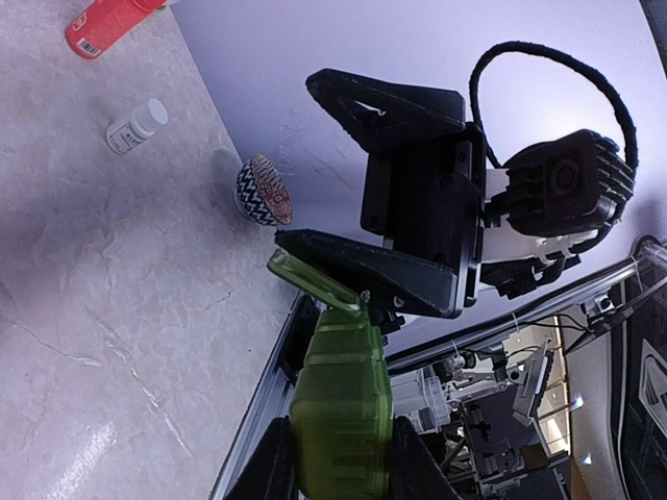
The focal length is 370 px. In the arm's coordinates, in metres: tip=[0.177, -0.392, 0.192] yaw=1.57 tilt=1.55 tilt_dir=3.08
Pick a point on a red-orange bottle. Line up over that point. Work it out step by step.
Red-orange bottle: pixel (107, 20)
Spot straight below the gripper: (43, 471)
Gap right in the picture ≈ -0.236 m, after correcting for the viewing angle (in raw pixels, the point is right of the landing spot)
Gap up in the picture ≈ 0.278 m
Picture right, in the arm's axes = (cos(yaw), sin(yaw)) = (cos(1.57), sin(1.57)) = (0.001, 1.000)
Picture up, in the arm's axes = (-sin(yaw), cos(yaw)) = (-1.000, 0.001)
Move = gap right × picture right + gap up × picture up = -0.236 × (0.001, 1.000) + 0.278 × (-1.000, 0.001) = (-0.278, -0.236) m
Target = tip + move = (0.177, -0.392) + (-0.278, -0.236) = (-0.101, -0.628) m
Distance to move = √((-0.278)² + (-0.236)²) = 0.365 m
Lined up before the move (within 0.02 m)? 0.365 ≥ 0.02, so no
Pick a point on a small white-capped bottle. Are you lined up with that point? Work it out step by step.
Small white-capped bottle: pixel (140, 124)
Spot straight below the gripper: (43, 471)
Gap right in the picture ≈ -0.122 m, after correcting for the viewing angle (in raw pixels, the point is right of the landing spot)
Gap up in the picture ≈ 0.254 m
Picture right, in the arm's axes = (cos(yaw), sin(yaw)) = (cos(1.57), sin(1.57)) = (0.001, 1.000)
Picture up, in the arm's axes = (-sin(yaw), cos(yaw)) = (-1.000, 0.001)
Move = gap right × picture right + gap up × picture up = -0.122 × (0.001, 1.000) + 0.254 × (-1.000, 0.001) = (-0.254, -0.122) m
Target = tip + move = (0.177, -0.392) + (-0.254, -0.122) = (-0.077, -0.514) m
Distance to move = √((-0.254)² + (-0.122)²) = 0.282 m
Lined up (within 0.02 m)? 0.282 ≥ 0.02, so no
